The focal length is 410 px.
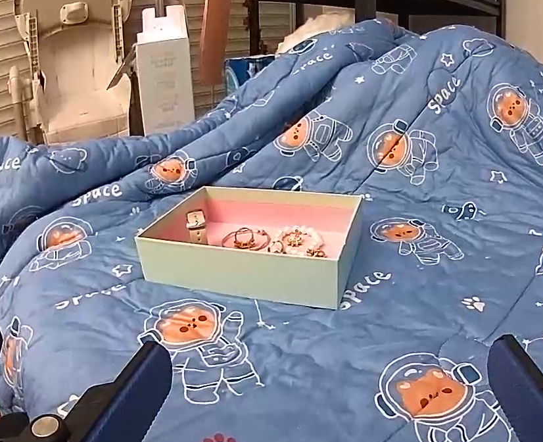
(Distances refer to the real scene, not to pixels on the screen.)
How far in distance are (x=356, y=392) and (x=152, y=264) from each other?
226 mm

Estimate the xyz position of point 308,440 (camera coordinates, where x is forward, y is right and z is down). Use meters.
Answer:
(0.208, 0.018, 0.127)

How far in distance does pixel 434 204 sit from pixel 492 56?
25.7 cm

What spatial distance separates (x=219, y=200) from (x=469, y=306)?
1.029 ft

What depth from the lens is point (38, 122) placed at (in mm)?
1242

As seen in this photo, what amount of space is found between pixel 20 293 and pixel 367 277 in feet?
1.183

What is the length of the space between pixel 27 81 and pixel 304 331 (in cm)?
143.1

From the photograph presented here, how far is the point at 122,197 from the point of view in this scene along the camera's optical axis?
53.7 centimetres

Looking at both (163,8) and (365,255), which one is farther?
(163,8)

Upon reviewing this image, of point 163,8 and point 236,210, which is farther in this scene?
point 163,8

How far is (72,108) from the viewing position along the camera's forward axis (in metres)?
1.342

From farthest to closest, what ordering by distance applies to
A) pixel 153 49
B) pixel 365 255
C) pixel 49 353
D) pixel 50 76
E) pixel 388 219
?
pixel 50 76, pixel 153 49, pixel 388 219, pixel 365 255, pixel 49 353

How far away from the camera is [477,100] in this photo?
1.710 ft

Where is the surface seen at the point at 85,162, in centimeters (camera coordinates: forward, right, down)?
(52.1, -26.4, -8.2)

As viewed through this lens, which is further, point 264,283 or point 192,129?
point 192,129

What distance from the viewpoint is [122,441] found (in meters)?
0.078

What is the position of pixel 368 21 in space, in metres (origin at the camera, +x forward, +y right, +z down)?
(0.745, 0.188, -0.415)

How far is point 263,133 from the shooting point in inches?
24.08

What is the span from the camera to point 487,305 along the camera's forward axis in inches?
12.17

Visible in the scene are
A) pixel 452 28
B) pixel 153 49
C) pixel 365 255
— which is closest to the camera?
pixel 365 255

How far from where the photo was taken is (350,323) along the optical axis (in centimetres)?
30.7

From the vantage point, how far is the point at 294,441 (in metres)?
0.208

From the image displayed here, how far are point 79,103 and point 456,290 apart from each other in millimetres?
1468
